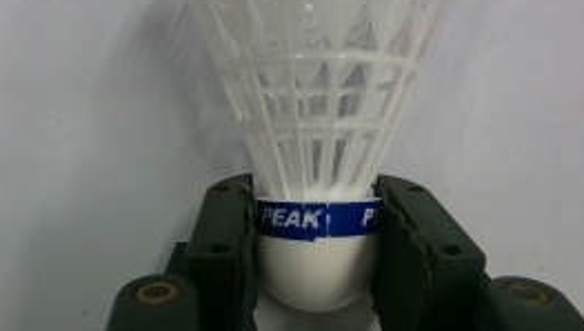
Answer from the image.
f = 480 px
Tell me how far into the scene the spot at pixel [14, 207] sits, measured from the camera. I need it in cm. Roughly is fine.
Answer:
11 centimetres.
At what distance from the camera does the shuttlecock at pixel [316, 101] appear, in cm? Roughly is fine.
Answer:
7 centimetres.
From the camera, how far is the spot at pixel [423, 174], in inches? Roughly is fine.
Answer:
5 inches.
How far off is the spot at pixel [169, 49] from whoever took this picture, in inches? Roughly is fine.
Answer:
5 inches.
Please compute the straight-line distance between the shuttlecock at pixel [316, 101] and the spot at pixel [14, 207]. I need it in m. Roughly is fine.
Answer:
0.08 metres.
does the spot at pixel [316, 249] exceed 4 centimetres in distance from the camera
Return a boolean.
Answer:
True
